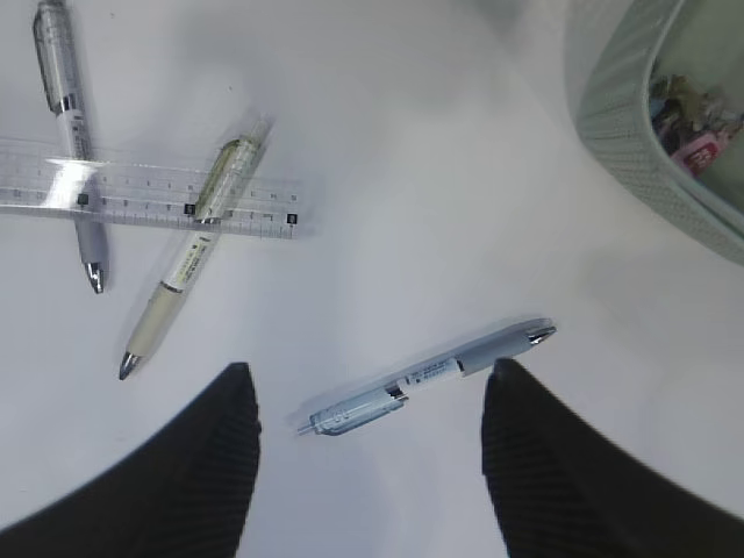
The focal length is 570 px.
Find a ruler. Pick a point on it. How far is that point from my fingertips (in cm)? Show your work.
Where the fingertips would meet: pixel (368, 376), depth ≈ 12.1 cm
Ruler: pixel (141, 194), depth ≈ 28.2 cm
Ahead = object depth - fingertip depth = 28.2 - 12.1 = 16.1 cm
Right of the fingertips ≈ -11.3 cm
Down from the fingertips ≈ -5.6 cm
Distance = √(ahead² + right² + down²) = √(16.1² + (-11.3)² + (-5.6)²) = 20.5 cm
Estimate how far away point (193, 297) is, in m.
0.30
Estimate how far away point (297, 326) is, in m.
0.30
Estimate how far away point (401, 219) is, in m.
0.30
